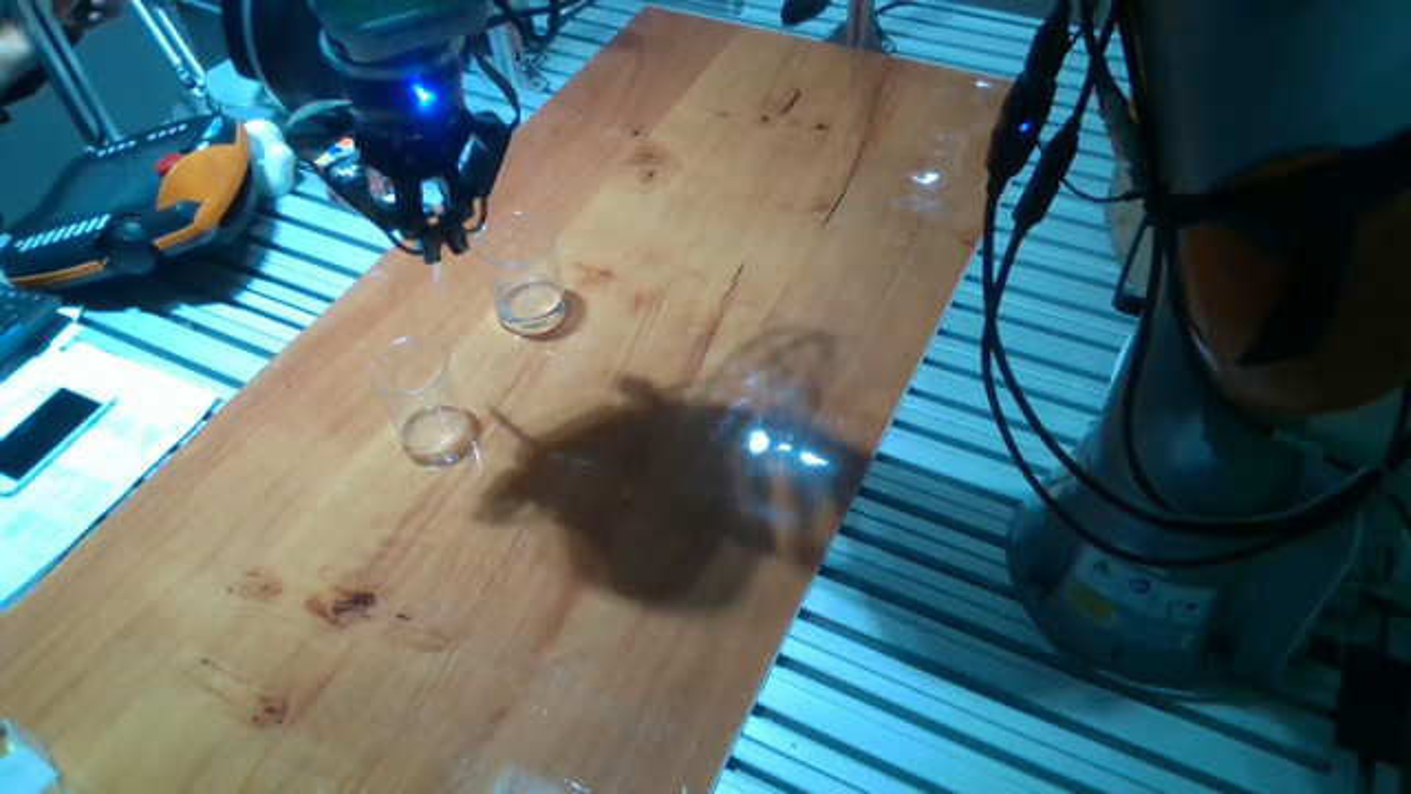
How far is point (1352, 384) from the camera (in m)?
0.483
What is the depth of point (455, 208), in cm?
75.7
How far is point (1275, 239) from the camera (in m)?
0.468
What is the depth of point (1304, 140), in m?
0.448
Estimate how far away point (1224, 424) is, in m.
0.537
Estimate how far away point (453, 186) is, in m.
0.737
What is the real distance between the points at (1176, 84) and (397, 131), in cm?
46.4
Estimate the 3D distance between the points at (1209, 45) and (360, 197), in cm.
53.0
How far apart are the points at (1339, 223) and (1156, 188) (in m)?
0.083
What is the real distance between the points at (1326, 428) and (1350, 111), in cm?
15.6
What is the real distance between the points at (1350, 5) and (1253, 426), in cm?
20.5
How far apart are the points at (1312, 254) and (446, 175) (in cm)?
54.1
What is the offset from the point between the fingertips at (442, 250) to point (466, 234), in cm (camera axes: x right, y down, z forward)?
2.0, -1.1, -0.6
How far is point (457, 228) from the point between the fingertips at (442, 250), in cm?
3.0
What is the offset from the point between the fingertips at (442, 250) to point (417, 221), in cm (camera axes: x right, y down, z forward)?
-0.6, -1.4, -4.6
